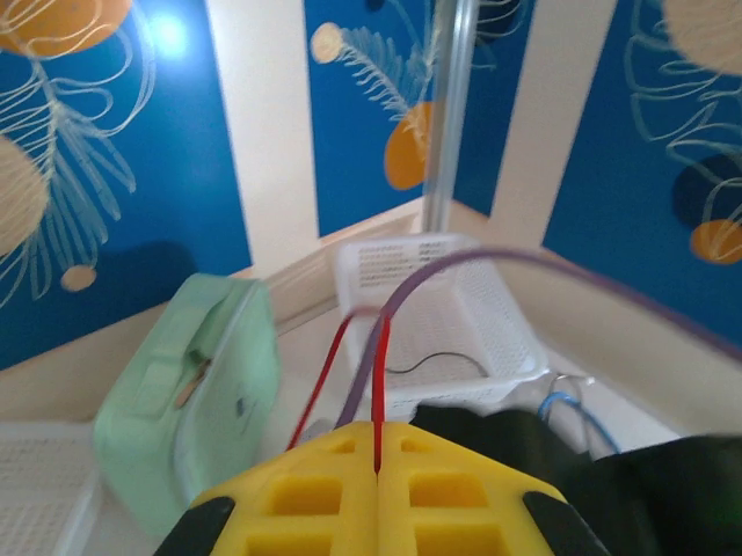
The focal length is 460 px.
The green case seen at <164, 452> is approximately 26.3 cm in width.
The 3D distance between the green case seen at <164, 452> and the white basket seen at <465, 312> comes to 56.1 cm.
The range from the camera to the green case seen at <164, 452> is 38.9 cm.
